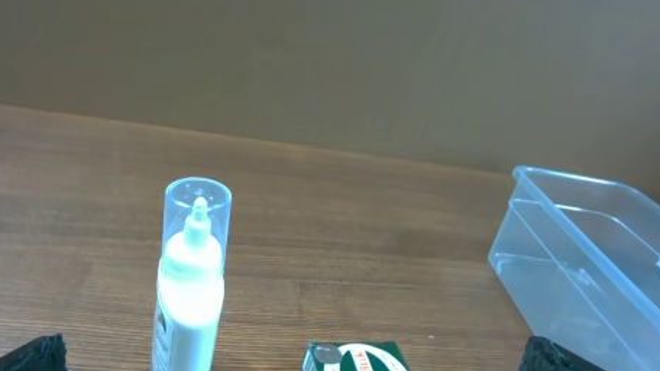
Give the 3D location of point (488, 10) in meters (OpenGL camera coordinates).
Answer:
(0.190, 0.210, -0.584)

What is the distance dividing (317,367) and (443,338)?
0.129m

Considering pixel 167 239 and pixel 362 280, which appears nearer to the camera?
pixel 167 239

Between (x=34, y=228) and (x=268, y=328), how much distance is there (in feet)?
0.688

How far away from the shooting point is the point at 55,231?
36.7 cm

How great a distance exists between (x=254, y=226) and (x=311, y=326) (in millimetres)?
129

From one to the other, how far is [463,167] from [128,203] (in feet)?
1.532

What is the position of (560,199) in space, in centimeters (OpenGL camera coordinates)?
(22.0, -1.3, -46.4)

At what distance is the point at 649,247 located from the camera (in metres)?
0.442

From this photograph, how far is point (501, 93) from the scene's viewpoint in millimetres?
643

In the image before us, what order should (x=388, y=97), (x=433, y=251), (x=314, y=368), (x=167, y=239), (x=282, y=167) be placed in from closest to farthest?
(x=167, y=239)
(x=314, y=368)
(x=433, y=251)
(x=282, y=167)
(x=388, y=97)

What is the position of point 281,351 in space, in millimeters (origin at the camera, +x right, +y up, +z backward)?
(-34, -114, -319)

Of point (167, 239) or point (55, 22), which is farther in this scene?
point (55, 22)

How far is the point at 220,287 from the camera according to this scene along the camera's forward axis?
211mm

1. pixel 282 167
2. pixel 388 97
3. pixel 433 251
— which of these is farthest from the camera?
pixel 388 97

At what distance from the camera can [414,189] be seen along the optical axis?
23.53 inches

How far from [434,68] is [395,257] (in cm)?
27.7

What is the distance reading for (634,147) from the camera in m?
0.723

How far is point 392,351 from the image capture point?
12.22 inches

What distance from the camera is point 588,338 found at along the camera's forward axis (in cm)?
34.9

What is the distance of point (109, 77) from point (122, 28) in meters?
0.062

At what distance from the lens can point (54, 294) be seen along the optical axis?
31.0 centimetres

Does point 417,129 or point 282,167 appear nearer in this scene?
point 282,167
